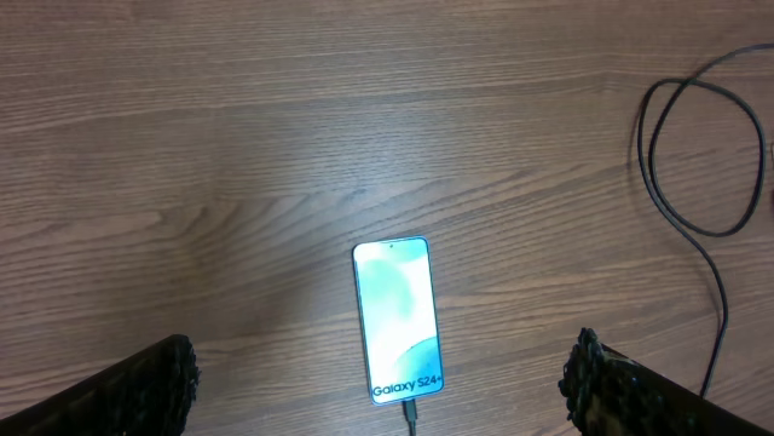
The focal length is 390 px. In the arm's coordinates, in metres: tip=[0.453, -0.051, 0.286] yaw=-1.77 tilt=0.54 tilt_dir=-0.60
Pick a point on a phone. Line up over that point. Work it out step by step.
Phone: pixel (402, 343)
Where the gripper would land: (316, 265)
Offset right in the image: about 0.084 m
Offset up in the image: about -0.077 m
Image right, in the arm's axes = (cos(yaw), sin(yaw)) = (cos(-1.77), sin(-1.77)) = (-0.198, -0.980)
Image up, in the arm's axes = (-sin(yaw), cos(yaw)) = (0.980, -0.198)
Move = offset right * image right + offset up * image up = 0.084 * (-0.198, -0.980) + (-0.077) * (0.980, -0.198) = (-0.092, -0.067) m
New position = tip + move = (0.453, -0.051) + (-0.092, -0.067) = (0.361, -0.118) m
Length of the move = sqrt((-0.092)^2 + (-0.067)^2) = 0.114 m
Lined up already (within 0.02 m)? 0.114 >= 0.02, so no
